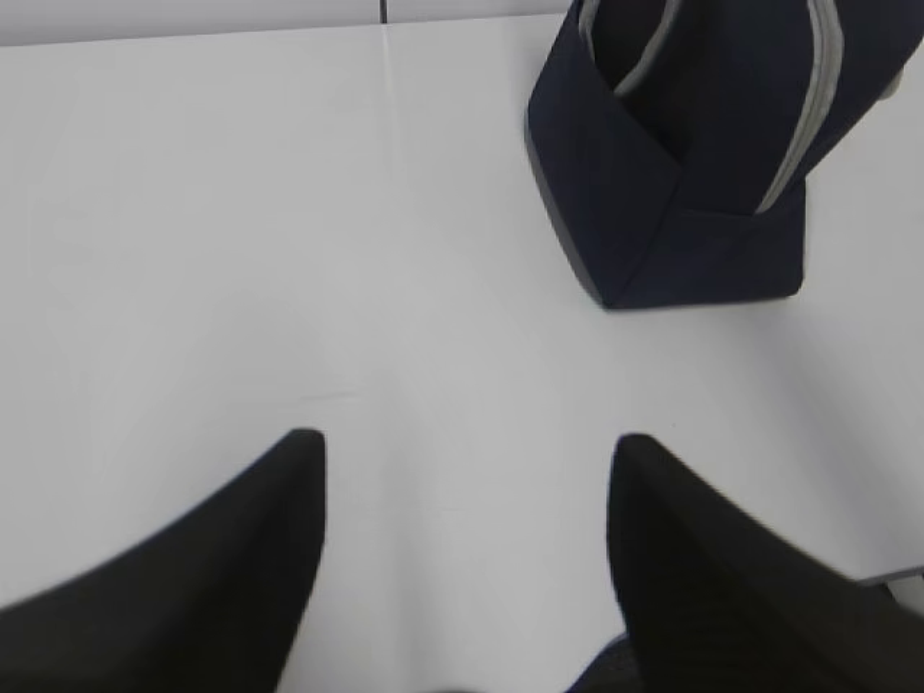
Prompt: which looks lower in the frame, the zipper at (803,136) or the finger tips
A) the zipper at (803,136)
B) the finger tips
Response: B) the finger tips

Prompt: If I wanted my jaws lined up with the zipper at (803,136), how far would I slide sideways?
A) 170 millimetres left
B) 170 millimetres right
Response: B) 170 millimetres right

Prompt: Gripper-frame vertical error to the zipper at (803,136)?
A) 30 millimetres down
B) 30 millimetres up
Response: B) 30 millimetres up

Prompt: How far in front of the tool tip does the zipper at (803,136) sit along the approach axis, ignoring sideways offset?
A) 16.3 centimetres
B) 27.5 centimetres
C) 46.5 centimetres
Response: B) 27.5 centimetres

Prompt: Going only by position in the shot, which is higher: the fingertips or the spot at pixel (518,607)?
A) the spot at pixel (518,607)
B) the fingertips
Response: B) the fingertips

